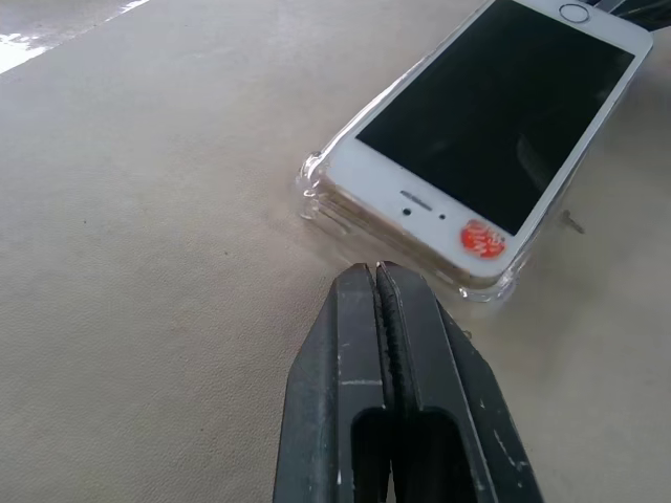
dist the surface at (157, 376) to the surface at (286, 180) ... 61 millimetres
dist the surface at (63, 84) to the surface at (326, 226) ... 97 millimetres
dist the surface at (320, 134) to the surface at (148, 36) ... 72 millimetres
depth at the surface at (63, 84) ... 128 millimetres
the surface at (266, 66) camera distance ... 139 millimetres
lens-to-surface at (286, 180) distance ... 119 millimetres
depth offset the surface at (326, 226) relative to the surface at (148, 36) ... -28 millimetres
